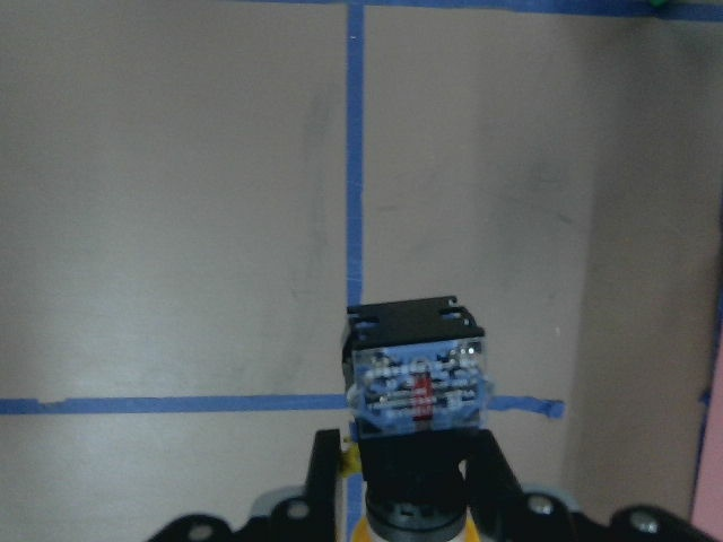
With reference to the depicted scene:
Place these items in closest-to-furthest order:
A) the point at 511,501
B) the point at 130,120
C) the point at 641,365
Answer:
the point at 511,501 → the point at 130,120 → the point at 641,365

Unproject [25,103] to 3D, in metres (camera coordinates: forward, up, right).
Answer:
(0.286, 0.093, -0.185)

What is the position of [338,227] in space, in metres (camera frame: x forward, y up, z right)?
(0.309, 0.027, -0.014)

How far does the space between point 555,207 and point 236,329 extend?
206 millimetres

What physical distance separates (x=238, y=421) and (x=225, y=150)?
0.162 metres

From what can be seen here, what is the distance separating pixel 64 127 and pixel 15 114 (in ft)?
0.088

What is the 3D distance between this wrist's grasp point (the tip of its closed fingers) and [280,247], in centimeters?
17.5

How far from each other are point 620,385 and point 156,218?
1.002 feet

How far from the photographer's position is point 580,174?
0.317 m

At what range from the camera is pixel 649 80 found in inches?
12.31

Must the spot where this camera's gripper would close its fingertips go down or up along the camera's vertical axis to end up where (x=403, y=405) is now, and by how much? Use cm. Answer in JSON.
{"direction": "up", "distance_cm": 2.6}

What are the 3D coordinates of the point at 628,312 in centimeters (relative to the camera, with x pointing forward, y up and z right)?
(33.2, -2.5, 16.8)

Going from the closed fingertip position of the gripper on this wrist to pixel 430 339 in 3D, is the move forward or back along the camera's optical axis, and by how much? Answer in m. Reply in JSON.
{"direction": "back", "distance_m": 0.034}

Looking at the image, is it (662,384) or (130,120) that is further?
(662,384)

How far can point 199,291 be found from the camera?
1.009 feet

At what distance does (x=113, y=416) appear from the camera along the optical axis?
313 mm

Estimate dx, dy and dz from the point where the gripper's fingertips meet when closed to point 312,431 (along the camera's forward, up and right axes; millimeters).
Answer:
(164, -41, -43)

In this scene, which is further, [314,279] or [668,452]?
[668,452]

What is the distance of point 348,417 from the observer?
0.326m

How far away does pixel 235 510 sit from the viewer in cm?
32.8

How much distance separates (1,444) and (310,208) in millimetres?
231

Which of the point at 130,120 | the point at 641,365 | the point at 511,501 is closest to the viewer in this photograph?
the point at 511,501

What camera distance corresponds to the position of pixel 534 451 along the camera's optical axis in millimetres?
339

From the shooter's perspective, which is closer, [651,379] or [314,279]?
[314,279]

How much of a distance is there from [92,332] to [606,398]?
12.61 inches

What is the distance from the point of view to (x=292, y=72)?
11.62 inches

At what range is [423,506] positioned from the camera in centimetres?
13.4
